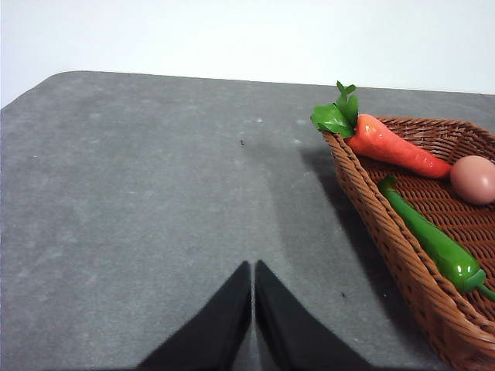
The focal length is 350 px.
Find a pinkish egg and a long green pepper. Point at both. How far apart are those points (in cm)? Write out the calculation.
Pinkish egg: pixel (473, 171), depth ≈ 35.3 cm
Long green pepper: pixel (458, 266), depth ≈ 24.8 cm
Difference in the image plane ≈ 10.4 cm
Depth difference = 35.3 - 24.8 = 10.5 cm
Distance = sqrt(difference in the image plane^2 + depth difference^2) = sqrt(10.4^2 + 10.5^2) = 14.8 cm
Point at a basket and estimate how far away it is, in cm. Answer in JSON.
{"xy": [456, 321], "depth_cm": 18.2}
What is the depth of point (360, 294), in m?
0.273
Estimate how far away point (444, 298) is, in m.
0.193
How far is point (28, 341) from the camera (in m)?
0.222
